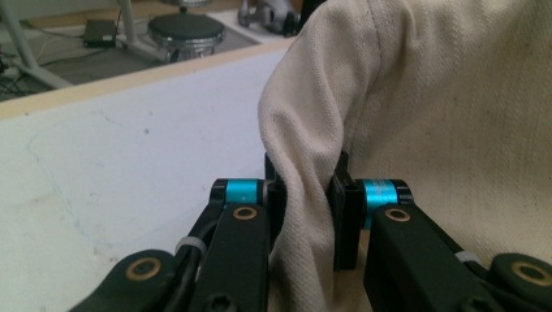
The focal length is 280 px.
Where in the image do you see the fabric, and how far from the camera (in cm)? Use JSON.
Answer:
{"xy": [415, 130], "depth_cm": 15.2}

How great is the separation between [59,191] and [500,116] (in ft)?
0.999

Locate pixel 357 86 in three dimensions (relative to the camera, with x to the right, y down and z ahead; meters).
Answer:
(0.035, -0.030, 0.121)

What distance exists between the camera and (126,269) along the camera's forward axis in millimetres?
56

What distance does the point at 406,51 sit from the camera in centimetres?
12.0

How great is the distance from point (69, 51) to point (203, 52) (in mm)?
1185

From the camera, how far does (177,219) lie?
22.0 cm

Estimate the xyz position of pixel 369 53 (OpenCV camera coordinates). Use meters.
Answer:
(0.037, -0.041, 0.114)

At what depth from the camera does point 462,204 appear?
16.0cm

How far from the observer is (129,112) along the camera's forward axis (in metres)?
0.316

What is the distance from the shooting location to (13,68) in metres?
1.477

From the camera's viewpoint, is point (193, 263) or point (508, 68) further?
point (508, 68)

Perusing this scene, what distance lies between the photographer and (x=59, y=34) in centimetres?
193.5

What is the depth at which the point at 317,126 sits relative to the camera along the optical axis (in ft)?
0.322

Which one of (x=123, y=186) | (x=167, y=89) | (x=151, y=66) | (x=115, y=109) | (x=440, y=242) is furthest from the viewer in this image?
(x=151, y=66)

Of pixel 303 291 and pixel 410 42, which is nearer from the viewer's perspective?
pixel 303 291

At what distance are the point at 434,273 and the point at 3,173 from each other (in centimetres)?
31.0

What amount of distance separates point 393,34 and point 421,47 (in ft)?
0.049
